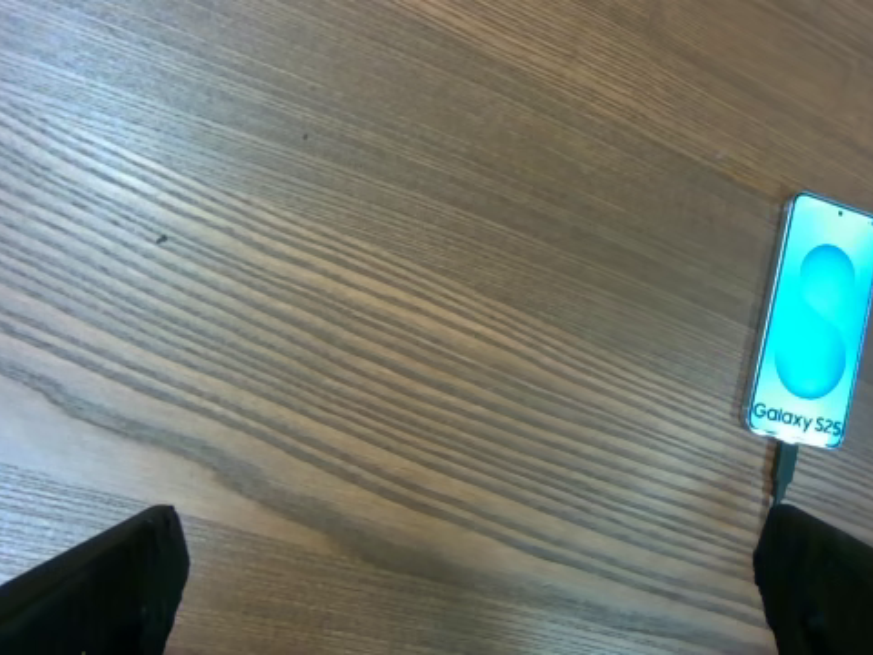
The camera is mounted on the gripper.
**In this wrist-cam shot, is the phone seen at <804, 379> right of the fingers? (Y/N)**
Y

**In gripper-forward terms, how far away is the phone seen at <804, 379> from the tips? Answer in a sentence.**
Along the gripper's pointing direction, the phone seen at <804, 379> lies ahead of the fingertips by 9.1 inches.

